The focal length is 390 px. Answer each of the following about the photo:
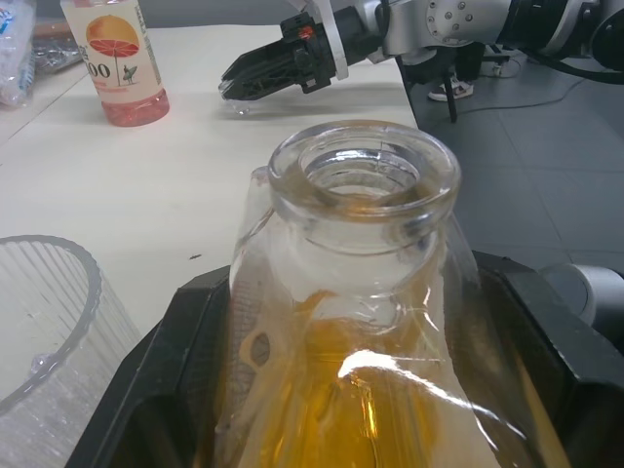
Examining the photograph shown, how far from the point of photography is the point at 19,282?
0.123 metres

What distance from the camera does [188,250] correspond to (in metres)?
0.239

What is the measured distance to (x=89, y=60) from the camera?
33.3 cm

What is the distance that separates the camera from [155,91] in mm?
364

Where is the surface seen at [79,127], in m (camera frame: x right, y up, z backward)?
(-0.226, 0.103, -0.369)

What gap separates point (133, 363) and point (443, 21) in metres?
0.355

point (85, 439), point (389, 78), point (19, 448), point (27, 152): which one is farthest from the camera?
point (389, 78)

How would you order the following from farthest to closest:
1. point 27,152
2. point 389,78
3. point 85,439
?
point 389,78 → point 27,152 → point 85,439

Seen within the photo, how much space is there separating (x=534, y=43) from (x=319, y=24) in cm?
18.7

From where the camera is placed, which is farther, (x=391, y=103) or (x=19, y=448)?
(x=391, y=103)

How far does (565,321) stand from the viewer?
0.063 metres

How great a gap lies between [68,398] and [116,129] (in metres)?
0.334

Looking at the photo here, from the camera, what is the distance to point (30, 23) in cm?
40.9

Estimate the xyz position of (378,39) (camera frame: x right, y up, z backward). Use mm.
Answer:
(61, 174, -343)

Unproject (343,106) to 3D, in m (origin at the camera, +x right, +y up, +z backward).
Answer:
(0.032, 0.127, -0.385)

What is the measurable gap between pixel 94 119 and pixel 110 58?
0.077m

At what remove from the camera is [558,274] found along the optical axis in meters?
0.356

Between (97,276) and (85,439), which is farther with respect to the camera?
(97,276)

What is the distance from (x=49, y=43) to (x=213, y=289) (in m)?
0.560

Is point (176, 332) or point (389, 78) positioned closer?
point (176, 332)

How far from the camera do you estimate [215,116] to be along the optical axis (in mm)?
377

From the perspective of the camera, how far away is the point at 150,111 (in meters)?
0.366

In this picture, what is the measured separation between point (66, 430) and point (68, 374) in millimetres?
18
